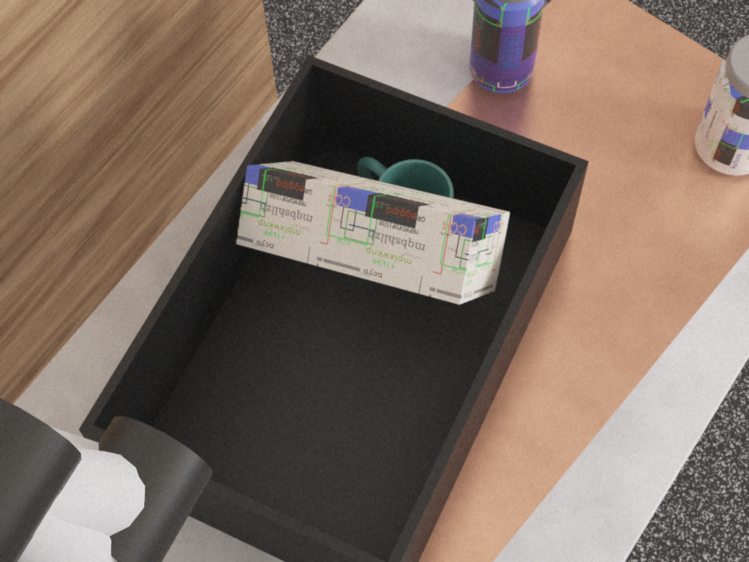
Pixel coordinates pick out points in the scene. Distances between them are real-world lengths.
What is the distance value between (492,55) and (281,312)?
12.12 inches

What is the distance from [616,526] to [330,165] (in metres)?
0.42

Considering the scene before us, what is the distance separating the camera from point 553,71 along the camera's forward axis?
4.007 feet

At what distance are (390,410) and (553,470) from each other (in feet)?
0.48

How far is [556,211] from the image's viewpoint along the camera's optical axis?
1013mm

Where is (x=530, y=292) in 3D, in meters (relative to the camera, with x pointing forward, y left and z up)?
(1.005, -0.125, -0.009)

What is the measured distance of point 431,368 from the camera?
1.08 meters

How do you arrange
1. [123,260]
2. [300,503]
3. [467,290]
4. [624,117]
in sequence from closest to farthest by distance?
1. [467,290]
2. [300,503]
3. [624,117]
4. [123,260]

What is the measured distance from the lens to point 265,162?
1.07 metres

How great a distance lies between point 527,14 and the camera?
110.3 centimetres

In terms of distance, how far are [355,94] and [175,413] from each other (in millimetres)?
316

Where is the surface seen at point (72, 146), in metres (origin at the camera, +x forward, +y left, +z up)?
(1.347, 0.324, 0.144)

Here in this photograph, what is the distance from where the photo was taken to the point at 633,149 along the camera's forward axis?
46.41 inches

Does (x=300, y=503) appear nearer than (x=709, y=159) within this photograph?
Yes

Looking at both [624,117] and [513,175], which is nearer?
[513,175]

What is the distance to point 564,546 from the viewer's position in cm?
101.1

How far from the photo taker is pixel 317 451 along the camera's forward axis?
3.439 feet
